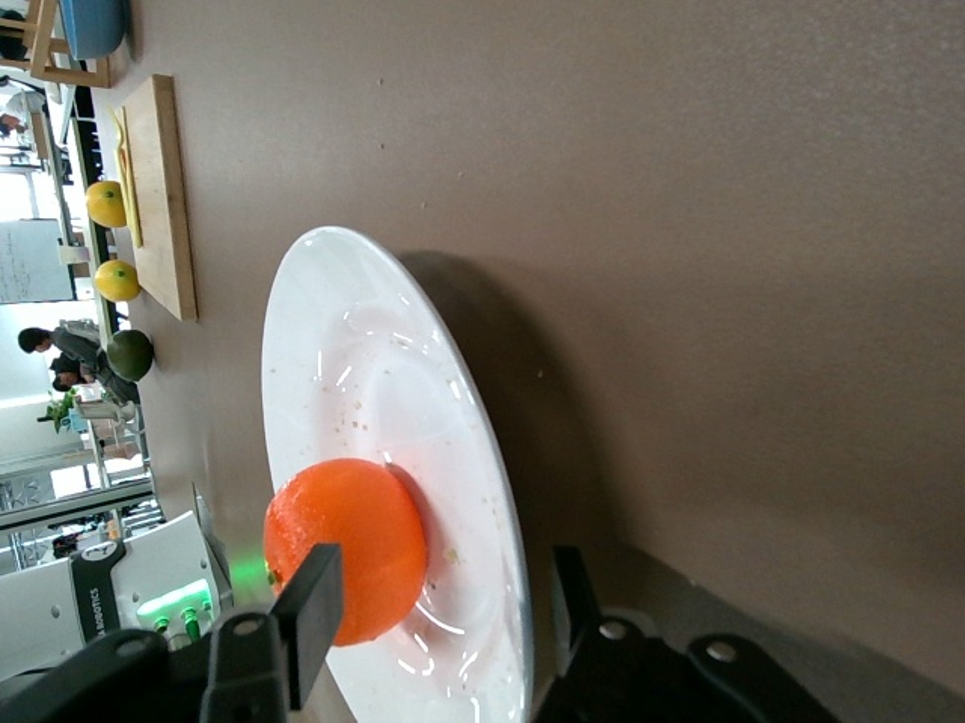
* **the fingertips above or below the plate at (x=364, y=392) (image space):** below
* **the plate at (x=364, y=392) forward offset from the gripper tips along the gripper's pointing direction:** 11.7 cm
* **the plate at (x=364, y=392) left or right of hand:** left
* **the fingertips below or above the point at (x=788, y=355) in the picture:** below
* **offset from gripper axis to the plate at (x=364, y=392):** left: 4.6 cm, up: 3.3 cm
